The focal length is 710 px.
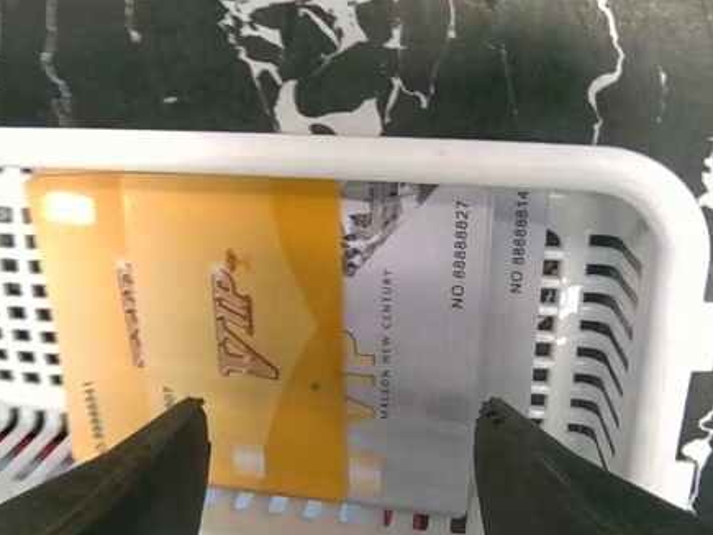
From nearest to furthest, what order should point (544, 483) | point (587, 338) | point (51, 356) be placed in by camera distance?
point (544, 483) < point (587, 338) < point (51, 356)

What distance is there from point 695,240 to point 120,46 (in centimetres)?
14.5

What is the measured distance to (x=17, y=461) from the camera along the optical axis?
0.211m

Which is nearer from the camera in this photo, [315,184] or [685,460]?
[315,184]

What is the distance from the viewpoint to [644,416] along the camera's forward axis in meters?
0.146

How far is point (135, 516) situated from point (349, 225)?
0.086 meters

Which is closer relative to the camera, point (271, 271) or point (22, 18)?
point (271, 271)

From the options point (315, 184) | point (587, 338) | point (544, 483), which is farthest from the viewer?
point (587, 338)

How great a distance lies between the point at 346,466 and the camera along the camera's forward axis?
0.594 ft

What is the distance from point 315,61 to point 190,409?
9.2 centimetres

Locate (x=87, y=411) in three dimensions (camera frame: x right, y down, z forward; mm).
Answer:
(-75, 40, 194)

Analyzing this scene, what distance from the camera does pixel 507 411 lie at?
134 mm

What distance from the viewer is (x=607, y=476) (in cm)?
9.8

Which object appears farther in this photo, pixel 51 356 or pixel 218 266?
pixel 51 356

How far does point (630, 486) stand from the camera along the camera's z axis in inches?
3.72

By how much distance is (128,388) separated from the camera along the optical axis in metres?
0.188

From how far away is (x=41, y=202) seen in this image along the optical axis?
0.178 m

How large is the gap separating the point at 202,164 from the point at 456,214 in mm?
55

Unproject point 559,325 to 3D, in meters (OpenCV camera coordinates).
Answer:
(0.052, 0.015, 0.182)

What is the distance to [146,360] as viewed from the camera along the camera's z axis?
0.603 ft

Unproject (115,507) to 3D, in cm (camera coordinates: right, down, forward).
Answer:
(-3.0, 3.0, 8.6)

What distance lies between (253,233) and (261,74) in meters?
0.043

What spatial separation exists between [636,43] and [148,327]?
13.4cm
